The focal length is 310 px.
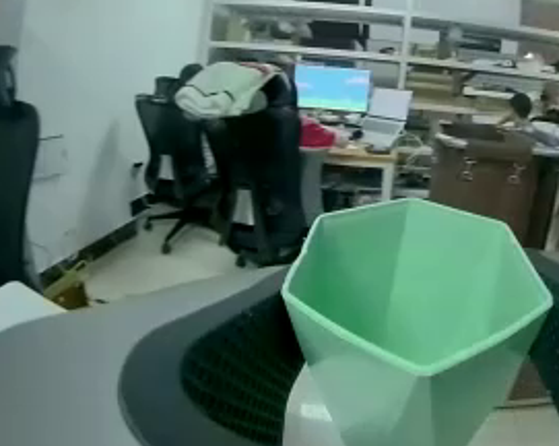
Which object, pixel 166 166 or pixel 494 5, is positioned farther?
pixel 494 5

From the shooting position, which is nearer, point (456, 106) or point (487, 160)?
point (487, 160)

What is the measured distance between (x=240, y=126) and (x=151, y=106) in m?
0.92

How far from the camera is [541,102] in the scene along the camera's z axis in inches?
80.58

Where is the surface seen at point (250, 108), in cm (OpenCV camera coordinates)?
(-13.2, -43.4, 122.0)

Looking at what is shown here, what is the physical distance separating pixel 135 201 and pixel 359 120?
5.957 feet

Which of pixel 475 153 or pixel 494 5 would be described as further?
pixel 494 5

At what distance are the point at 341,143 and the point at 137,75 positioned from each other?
5.234 feet

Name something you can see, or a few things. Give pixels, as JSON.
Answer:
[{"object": "cup", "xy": [417, 331]}]

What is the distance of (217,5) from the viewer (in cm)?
275.8

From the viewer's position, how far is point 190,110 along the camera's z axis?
116.4 cm

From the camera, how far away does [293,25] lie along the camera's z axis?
373.5 cm

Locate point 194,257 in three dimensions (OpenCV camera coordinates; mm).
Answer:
(-558, 233, 2278)

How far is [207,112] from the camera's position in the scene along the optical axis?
112.8 centimetres

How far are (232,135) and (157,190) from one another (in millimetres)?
983

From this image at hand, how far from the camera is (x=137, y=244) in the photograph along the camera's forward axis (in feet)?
7.77

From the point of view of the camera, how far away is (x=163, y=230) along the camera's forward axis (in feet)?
8.43

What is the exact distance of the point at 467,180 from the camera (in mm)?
671
